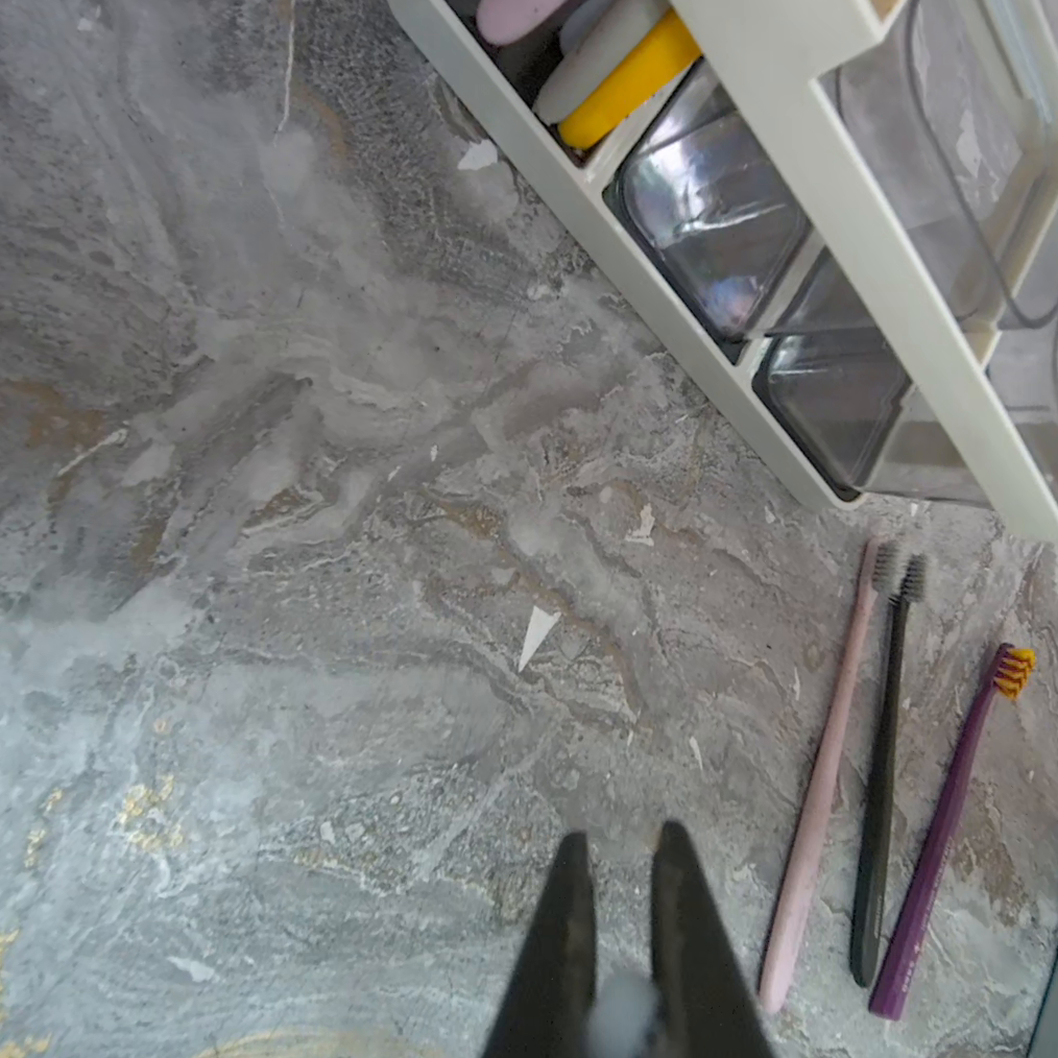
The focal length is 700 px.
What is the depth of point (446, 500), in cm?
19.5
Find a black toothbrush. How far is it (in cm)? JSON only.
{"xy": [873, 857], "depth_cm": 30.9}
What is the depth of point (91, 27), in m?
0.147
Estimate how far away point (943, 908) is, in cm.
35.5
